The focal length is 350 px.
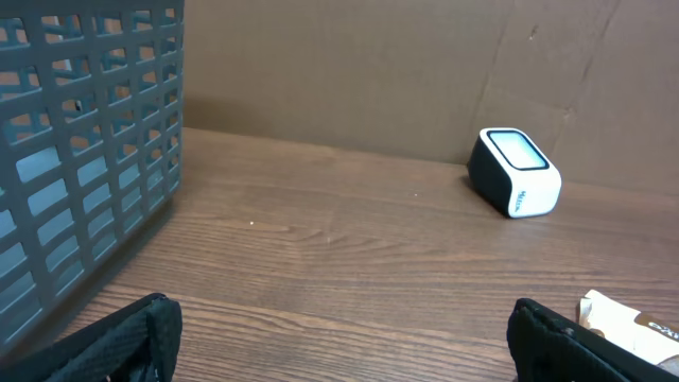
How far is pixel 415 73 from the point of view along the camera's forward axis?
55.8 centimetres

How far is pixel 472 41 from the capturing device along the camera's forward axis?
52.5 centimetres

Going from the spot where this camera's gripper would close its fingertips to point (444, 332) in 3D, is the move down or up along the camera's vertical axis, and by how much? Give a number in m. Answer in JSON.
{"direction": "down", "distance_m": 0.088}

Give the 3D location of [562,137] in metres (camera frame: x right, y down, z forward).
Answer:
(0.376, -0.093, 0.579)

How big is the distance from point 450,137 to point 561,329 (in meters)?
0.56

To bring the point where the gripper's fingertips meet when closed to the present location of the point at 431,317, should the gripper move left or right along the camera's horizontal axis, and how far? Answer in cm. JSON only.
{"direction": "right", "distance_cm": 8.3}

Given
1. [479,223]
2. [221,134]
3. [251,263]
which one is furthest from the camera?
[221,134]

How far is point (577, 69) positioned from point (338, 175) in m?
0.40

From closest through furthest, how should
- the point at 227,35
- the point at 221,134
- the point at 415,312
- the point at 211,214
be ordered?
1. the point at 415,312
2. the point at 211,214
3. the point at 227,35
4. the point at 221,134

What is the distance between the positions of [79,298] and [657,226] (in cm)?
71.1

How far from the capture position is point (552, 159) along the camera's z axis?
59.9 centimetres

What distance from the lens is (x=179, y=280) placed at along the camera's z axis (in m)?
0.32

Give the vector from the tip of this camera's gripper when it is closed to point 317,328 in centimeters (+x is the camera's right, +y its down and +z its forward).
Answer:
(-1.8, 8.1, 19.3)

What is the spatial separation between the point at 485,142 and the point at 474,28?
177 mm

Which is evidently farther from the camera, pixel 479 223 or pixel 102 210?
pixel 479 223

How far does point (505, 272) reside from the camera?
0.38 metres

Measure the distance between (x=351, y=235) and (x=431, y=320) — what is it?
0.14 m

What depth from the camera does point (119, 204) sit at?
0.909ft

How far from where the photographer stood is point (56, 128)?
20.4 centimetres

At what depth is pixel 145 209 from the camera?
0.32 metres

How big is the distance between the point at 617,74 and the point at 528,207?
0.27m

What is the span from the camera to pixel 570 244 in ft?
1.43

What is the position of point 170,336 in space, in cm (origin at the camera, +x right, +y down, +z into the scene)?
(-4.8, 4.1, 9.6)

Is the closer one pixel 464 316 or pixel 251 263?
pixel 464 316

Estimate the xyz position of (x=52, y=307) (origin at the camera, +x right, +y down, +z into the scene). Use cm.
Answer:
(-19.6, 7.8, 23.1)

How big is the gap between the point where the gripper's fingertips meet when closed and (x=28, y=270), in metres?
0.22

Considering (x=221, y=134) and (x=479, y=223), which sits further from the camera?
(x=221, y=134)
